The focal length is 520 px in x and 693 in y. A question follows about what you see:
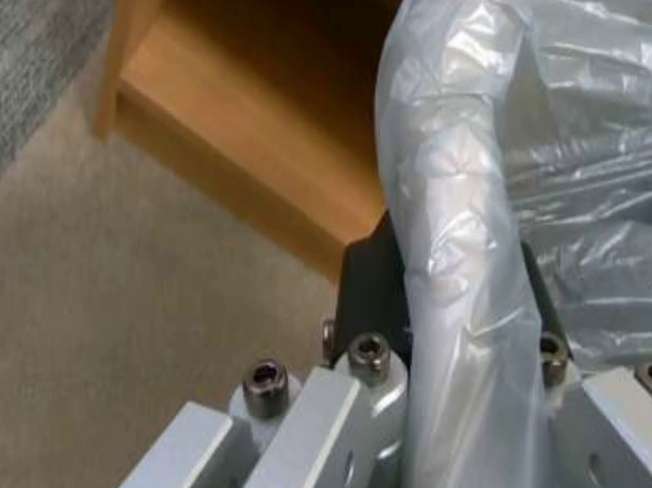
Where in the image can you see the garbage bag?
(464, 285)

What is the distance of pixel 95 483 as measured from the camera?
377 millimetres

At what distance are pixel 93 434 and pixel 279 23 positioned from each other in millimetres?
329

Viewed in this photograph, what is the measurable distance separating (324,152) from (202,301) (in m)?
0.153

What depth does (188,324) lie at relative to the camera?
0.452 m

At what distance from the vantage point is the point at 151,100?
431 mm

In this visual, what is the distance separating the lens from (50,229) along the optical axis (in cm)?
42.7

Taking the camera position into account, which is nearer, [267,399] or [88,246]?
[267,399]

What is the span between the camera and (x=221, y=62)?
1.572 ft

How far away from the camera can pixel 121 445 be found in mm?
395

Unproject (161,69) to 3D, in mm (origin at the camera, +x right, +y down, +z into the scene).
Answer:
(-136, -110, 445)

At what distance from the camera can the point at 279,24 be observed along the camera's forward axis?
21.05 inches

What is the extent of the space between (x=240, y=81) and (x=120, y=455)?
0.829ft

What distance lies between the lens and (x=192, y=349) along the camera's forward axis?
0.445m

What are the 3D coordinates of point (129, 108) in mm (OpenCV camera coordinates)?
(-165, -86, 454)

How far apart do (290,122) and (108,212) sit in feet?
0.548

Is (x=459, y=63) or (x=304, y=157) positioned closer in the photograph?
(x=459, y=63)

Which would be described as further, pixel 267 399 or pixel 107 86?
pixel 107 86
